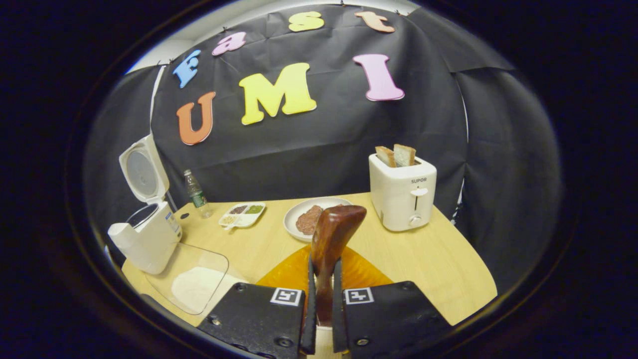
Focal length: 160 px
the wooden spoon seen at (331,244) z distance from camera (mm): 89
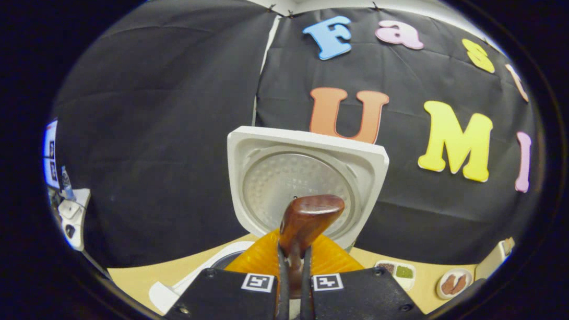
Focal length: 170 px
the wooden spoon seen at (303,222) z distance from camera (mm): 87
